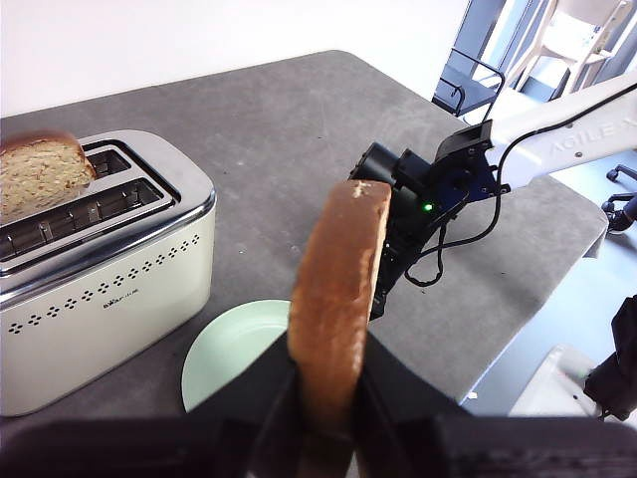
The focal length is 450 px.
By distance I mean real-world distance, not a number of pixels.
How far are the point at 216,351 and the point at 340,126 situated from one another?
0.57 meters

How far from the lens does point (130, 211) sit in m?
0.39

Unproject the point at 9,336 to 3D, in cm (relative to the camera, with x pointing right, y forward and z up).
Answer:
(-23.7, 33.9, -7.2)

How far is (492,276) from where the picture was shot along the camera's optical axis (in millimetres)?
708

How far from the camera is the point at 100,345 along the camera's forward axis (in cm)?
42.4

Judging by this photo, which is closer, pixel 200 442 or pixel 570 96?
pixel 200 442

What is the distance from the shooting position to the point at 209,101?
0.90 metres

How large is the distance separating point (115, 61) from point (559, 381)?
2.866 ft

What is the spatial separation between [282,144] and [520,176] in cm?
49.9

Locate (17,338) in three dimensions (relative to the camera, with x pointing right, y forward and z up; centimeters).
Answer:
(-23.5, 34.5, -7.5)

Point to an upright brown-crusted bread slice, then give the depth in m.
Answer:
(337, 300), 0.091 m

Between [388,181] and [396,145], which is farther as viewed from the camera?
[396,145]

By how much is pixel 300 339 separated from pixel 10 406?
1.428 feet

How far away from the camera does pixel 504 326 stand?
640mm

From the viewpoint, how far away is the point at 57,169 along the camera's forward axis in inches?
15.59

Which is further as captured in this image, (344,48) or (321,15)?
(344,48)

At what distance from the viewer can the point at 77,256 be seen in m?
0.35

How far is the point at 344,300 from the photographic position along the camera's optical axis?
0.09m
